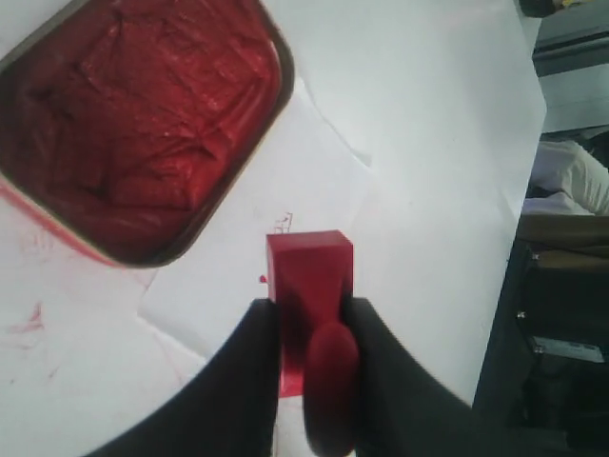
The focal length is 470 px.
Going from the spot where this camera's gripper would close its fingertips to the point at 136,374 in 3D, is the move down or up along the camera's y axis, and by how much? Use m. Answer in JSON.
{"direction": "down", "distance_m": 0.032}

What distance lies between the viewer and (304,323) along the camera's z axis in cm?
10.1

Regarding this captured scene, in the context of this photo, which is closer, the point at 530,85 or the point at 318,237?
the point at 318,237

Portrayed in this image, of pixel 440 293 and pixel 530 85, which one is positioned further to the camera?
pixel 530 85

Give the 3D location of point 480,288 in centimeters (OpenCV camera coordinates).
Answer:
(16.4, 7.6, 43.6)

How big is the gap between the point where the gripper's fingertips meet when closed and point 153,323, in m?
0.09

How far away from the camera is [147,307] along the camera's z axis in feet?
0.61

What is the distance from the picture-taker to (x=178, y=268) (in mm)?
196

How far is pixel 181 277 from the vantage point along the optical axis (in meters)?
0.20

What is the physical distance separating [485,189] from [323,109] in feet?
0.83

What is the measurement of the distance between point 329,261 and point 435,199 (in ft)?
0.94

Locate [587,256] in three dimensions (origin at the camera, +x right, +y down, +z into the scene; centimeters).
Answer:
(29.0, 5.0, 48.3)

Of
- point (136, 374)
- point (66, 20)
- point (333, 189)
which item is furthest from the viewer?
point (333, 189)

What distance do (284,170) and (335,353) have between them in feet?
0.55

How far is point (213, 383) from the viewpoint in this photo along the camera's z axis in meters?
0.08

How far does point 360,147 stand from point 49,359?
20.8cm

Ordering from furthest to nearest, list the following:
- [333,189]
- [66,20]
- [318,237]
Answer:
[333,189] → [66,20] → [318,237]

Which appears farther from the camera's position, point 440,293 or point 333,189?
point 440,293

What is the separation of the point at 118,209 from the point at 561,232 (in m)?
0.53

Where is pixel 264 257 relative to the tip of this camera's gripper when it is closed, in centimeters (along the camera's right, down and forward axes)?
(-2.1, -0.7, 11.3)

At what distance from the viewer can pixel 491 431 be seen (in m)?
0.06

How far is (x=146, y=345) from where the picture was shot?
0.603ft

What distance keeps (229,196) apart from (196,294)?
47 millimetres

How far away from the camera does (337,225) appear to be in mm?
278

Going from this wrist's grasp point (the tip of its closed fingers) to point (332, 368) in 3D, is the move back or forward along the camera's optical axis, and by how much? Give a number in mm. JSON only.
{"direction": "back", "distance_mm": 37}

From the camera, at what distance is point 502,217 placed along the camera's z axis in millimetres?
490

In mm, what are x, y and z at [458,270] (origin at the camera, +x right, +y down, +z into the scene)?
(133, 55, 403)
